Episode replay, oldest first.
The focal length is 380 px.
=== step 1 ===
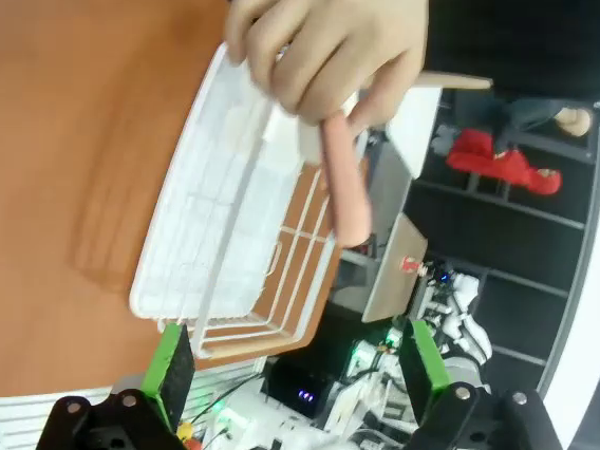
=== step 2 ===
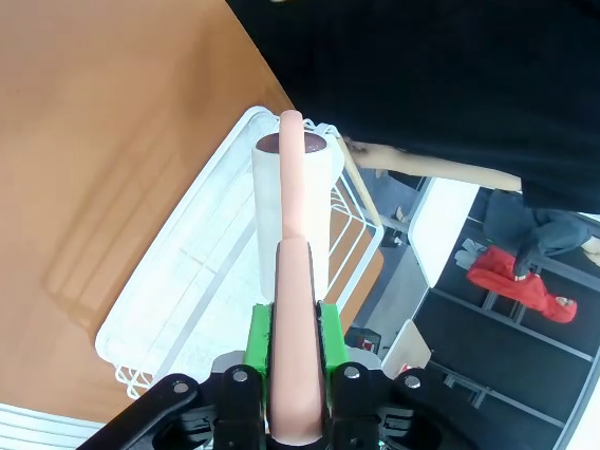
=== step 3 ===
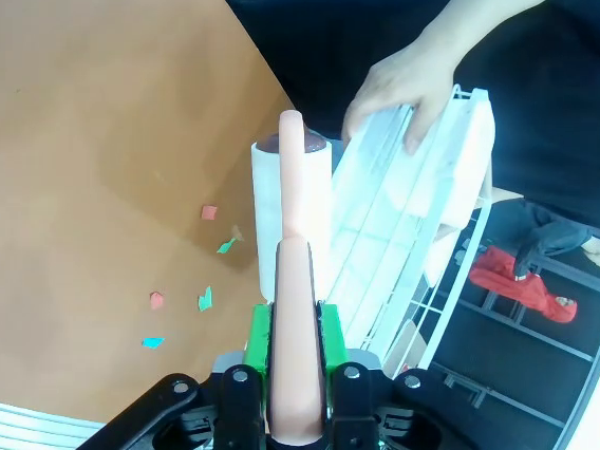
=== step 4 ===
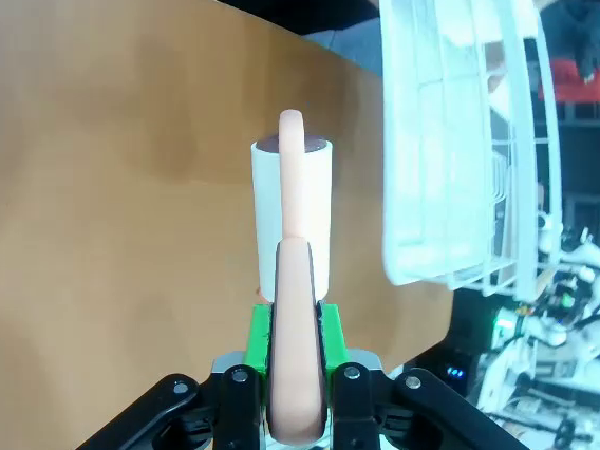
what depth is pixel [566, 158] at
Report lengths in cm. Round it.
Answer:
about 381 centimeters
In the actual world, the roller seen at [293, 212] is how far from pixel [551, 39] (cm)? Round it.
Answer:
about 228 centimeters
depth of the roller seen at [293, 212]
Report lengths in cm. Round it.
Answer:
about 19 centimeters
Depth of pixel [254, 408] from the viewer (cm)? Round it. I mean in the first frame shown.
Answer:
about 95 centimeters
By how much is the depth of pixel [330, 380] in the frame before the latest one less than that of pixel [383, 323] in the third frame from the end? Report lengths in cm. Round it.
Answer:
403 centimeters
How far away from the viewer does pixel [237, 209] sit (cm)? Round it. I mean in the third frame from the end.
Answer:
about 58 centimeters
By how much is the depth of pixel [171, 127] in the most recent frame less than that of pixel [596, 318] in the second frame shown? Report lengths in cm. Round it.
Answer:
315 centimeters
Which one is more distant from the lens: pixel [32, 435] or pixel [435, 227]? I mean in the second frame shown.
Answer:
pixel [435, 227]
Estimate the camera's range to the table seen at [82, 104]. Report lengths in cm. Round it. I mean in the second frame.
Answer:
about 35 centimeters
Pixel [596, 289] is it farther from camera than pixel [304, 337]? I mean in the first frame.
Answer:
yes
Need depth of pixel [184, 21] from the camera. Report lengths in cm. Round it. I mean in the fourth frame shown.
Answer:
about 38 centimeters
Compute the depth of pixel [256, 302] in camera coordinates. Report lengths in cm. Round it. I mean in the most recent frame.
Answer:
about 49 centimeters
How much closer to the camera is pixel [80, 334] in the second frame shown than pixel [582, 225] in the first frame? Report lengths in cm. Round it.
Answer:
332 centimeters
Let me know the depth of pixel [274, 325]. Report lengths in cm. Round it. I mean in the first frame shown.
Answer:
about 89 centimeters
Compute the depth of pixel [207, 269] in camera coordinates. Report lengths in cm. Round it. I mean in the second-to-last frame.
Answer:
about 57 centimeters
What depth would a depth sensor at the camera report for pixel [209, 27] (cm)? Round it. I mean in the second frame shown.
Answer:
about 43 centimeters
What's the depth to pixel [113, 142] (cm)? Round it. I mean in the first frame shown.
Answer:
about 41 centimeters
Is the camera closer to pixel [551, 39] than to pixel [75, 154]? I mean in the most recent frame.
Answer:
no
